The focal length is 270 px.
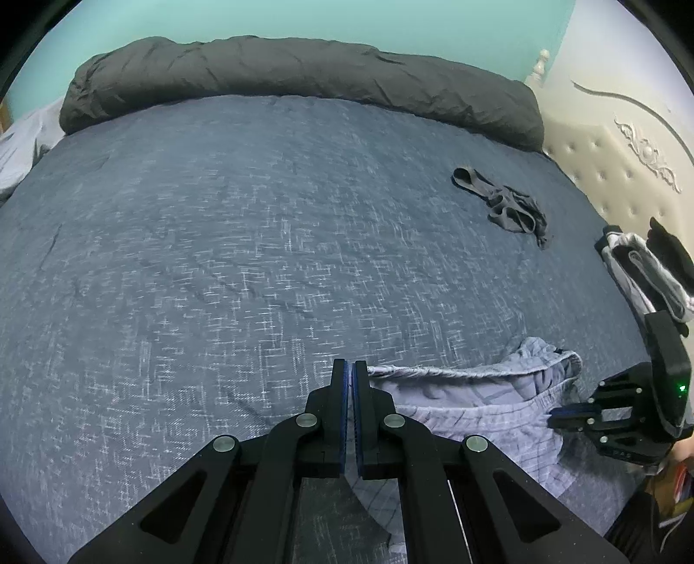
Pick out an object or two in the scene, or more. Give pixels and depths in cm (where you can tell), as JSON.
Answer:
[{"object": "blue-grey bedspread", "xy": [217, 239], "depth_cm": 26.6}, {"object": "cream headboard", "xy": [629, 143]}, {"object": "crumpled dark grey garment", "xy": [499, 204], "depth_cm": 42.0}, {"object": "rolled dark duvet", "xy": [304, 74], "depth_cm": 53.9}]

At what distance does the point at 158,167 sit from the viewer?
12.79 inches

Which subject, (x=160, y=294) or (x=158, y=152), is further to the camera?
(x=158, y=152)

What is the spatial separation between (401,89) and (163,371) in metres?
0.891

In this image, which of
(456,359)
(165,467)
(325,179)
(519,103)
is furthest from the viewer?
(519,103)

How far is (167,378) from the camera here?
0.175m

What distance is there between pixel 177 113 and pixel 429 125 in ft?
2.373

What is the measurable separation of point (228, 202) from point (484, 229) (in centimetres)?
39.3

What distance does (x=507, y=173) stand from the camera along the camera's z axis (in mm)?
623

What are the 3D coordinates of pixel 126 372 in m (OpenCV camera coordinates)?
(-0.189, 0.064, 0.164)

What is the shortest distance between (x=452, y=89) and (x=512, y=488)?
1.016m

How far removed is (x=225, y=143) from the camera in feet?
1.277

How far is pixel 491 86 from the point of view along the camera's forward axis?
0.657 m

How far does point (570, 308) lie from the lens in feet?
1.172

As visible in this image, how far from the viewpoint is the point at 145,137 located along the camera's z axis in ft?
1.229

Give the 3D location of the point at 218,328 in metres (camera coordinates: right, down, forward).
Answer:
(-0.112, 0.027, 0.211)

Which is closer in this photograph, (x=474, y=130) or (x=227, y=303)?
(x=227, y=303)

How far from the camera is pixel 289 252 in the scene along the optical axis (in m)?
0.277
